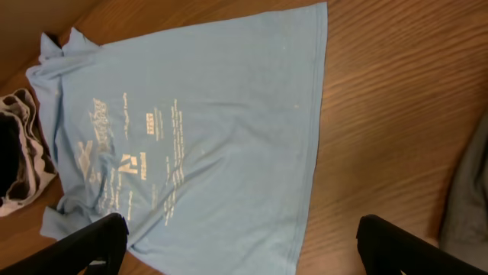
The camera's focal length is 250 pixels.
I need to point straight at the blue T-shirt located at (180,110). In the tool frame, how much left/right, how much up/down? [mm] left 118mm, down 77mm
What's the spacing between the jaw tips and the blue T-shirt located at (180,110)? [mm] approximately 397mm
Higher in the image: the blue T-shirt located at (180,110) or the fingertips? the blue T-shirt located at (180,110)
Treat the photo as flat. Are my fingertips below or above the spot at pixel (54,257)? above
